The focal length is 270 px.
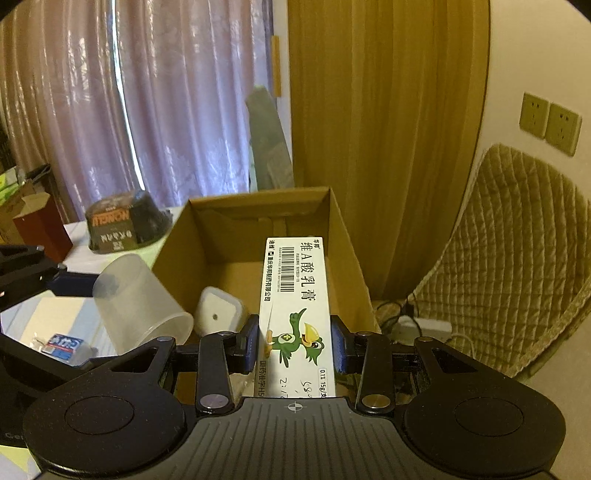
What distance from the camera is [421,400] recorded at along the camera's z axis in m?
0.053

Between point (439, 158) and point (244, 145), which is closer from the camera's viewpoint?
point (439, 158)

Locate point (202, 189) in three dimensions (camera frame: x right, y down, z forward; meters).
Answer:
(-0.525, -0.373, 1.480)

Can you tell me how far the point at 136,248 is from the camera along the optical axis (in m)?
0.494

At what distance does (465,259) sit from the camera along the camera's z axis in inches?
23.73

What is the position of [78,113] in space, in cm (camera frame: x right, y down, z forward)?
(-118.3, -77.5, 101.1)

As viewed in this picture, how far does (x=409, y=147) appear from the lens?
1.928 ft

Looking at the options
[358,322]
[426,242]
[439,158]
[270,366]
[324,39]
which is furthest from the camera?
[426,242]

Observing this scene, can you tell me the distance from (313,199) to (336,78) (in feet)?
1.003

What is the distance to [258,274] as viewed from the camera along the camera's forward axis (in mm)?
432

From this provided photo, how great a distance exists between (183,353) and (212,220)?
0.335 m

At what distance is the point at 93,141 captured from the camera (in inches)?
45.06

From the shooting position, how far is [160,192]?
1.436 m

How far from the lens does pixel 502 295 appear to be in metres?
0.463

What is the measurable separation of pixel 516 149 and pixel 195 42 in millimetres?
1341

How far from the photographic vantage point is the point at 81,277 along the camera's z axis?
14.7 centimetres

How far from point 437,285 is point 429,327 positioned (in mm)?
149

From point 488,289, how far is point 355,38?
2.002 ft

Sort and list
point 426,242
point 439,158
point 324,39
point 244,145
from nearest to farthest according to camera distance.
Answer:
point 324,39
point 439,158
point 426,242
point 244,145

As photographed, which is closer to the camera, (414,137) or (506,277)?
(506,277)

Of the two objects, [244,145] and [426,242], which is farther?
[244,145]

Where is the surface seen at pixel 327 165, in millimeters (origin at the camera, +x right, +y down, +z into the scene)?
(74, -203, 606)

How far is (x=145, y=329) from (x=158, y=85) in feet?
4.677
